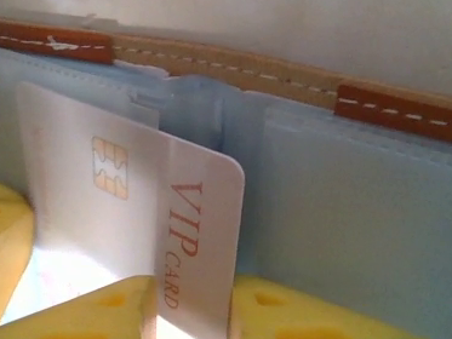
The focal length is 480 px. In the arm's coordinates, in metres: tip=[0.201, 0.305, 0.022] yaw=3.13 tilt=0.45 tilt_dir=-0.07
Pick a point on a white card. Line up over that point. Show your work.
White card: pixel (132, 200)
Going straight down, the gripper lands at: (191, 297)
Error right in the picture: about -0.013 m
Error up in the picture: about 0.019 m
Picture right, in the arm's axes = (cos(yaw), sin(yaw)) = (cos(3.13), sin(3.13)) = (-1.000, 0.012)
Picture up, in the arm's axes = (-sin(yaw), cos(yaw)) = (-0.012, -1.000)
Move = error right * picture right + error up * picture up = -0.013 * (-1.000, 0.012) + 0.019 * (-0.012, -1.000) = (0.013, -0.019) m
Goal = tip + move = (0.201, 0.305) + (0.013, -0.019) = (0.214, 0.286) m
Distance to move = sqrt(0.013^2 + (-0.019)^2) = 0.023 m
Lined up to begin with (within 0.02 m)? 0.023 >= 0.02, so no
